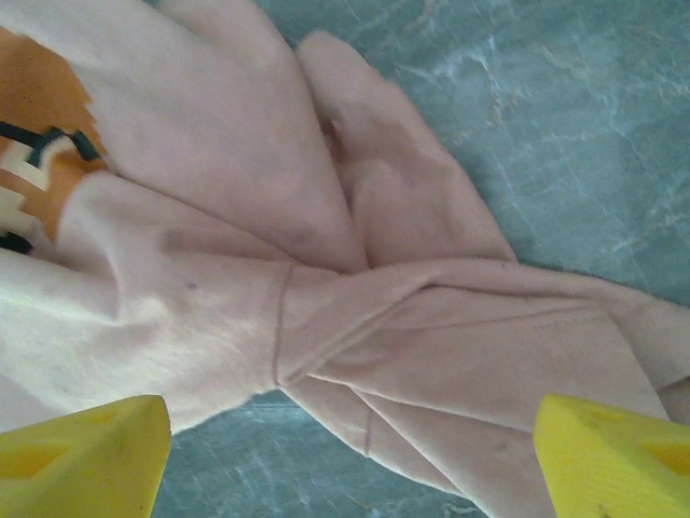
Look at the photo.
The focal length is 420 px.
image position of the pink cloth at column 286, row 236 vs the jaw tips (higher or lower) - Higher.
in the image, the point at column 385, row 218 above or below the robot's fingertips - Above.
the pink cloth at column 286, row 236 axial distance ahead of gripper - 8.1 cm.
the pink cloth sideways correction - Left 2.5 cm.
